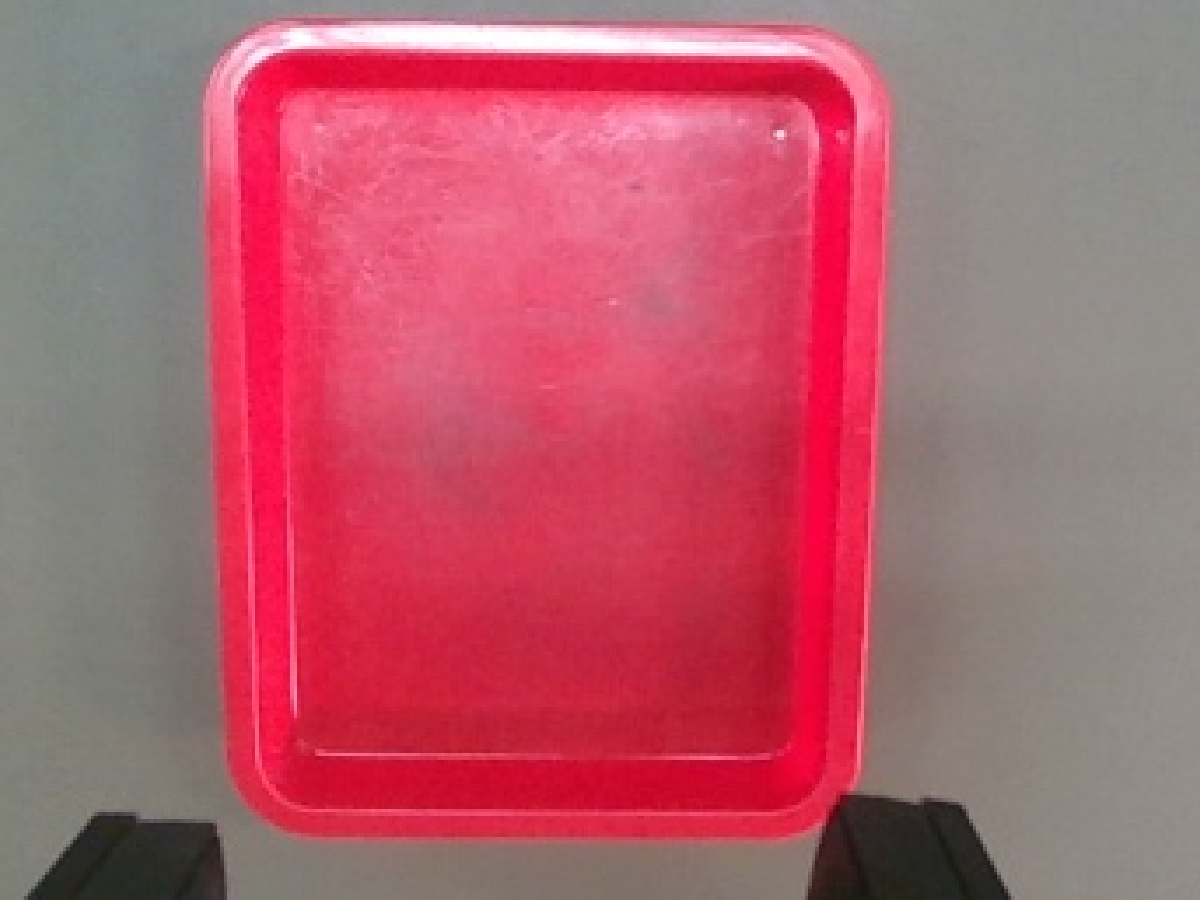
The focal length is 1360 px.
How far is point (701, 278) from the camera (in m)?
0.560
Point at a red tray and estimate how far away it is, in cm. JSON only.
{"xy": [547, 278], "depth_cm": 56.0}
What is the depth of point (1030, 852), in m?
0.606
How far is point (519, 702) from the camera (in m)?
0.591
